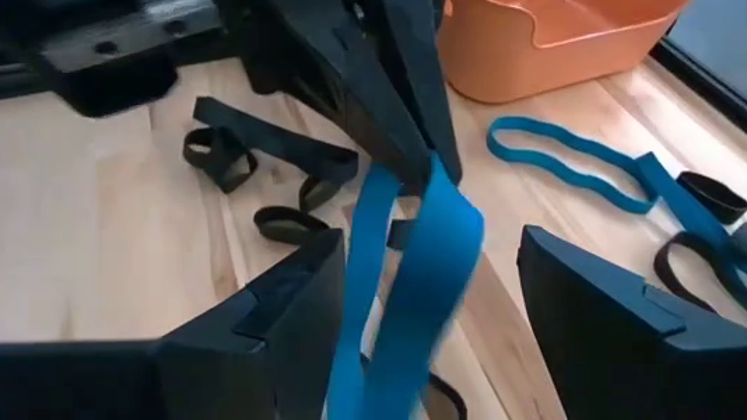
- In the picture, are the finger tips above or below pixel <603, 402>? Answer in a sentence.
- The finger tips appear above pixel <603, 402> in the picture.
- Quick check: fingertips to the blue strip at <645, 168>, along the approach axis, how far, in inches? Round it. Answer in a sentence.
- Projected onto the approach axis, the distance from the fingertips to the blue strip at <645, 168> comes to 10 inches.
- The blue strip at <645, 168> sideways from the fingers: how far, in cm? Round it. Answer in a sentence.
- Laterally, the blue strip at <645, 168> lies away from the gripper tips by 20 centimeters to the right.
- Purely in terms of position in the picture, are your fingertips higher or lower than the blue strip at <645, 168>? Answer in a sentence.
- In the picture, the fingertips appear lower than the blue strip at <645, 168>.
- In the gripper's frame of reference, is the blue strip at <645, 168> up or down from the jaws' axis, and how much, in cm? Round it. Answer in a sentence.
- The TCP, moving up or down in the tool frame to center on the blue strip at <645, 168>, needs to go 8 centimeters down.
